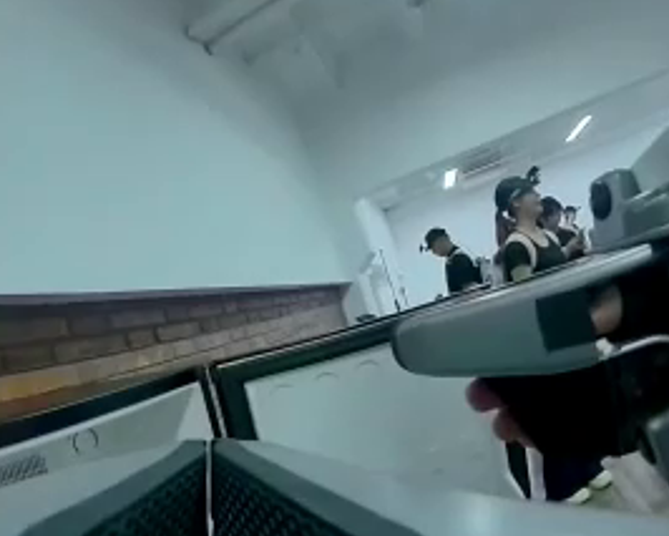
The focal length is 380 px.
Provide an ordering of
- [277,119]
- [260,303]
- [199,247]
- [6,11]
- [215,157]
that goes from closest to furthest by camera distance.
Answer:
[6,11]
[199,247]
[215,157]
[260,303]
[277,119]

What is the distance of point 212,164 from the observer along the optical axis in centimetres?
141.7

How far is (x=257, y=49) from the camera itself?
2.309m

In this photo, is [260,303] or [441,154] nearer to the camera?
[260,303]

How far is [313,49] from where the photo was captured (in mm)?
2548

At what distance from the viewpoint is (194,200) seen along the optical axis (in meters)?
1.205

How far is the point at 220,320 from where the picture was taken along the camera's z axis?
1.347m

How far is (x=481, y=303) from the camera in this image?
13.7cm

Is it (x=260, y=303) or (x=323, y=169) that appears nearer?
(x=260, y=303)

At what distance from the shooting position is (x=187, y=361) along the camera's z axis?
3.581ft

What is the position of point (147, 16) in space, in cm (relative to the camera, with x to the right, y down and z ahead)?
(-70.9, -106.9, 126.9)

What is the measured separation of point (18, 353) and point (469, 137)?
3093 mm

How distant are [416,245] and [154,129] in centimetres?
330.8

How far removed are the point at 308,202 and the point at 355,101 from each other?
104.8cm

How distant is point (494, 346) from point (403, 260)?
158.08 inches

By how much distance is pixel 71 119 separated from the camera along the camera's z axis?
733mm

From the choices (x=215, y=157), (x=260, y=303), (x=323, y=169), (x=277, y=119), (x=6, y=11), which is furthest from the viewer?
(x=323, y=169)

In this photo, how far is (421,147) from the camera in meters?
2.979

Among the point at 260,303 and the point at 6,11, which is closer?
the point at 6,11

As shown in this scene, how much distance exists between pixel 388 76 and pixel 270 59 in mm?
1018

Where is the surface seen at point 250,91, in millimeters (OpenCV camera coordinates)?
(-480, -1114, 2226)

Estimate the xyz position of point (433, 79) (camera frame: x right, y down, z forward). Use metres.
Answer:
(0.835, -1.451, 2.917)

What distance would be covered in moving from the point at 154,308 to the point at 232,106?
4.186ft
